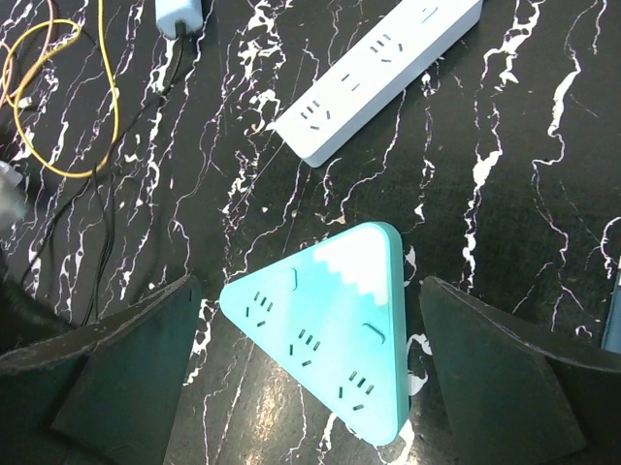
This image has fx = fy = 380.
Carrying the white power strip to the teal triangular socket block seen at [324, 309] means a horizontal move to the left in the frame.
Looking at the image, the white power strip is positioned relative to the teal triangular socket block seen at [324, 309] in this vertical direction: up.
